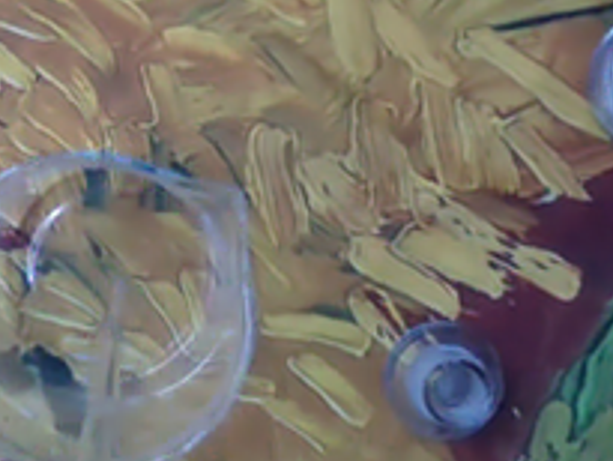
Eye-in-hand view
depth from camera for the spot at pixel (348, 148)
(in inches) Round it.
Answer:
18 in
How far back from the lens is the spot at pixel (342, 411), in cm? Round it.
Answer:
46 cm
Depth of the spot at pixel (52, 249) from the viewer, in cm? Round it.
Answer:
44 cm
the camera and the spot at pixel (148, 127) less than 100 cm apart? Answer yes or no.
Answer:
Yes
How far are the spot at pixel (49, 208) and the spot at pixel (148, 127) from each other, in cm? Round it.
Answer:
4 cm
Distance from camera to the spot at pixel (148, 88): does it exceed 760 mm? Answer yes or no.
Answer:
No
